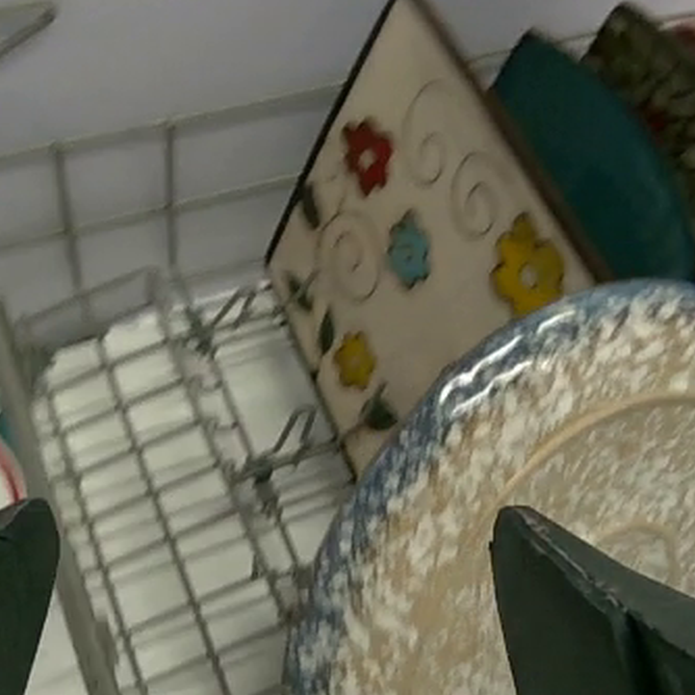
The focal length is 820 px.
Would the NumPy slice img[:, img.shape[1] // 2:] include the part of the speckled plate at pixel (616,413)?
yes
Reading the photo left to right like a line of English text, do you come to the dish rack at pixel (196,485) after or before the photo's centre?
before
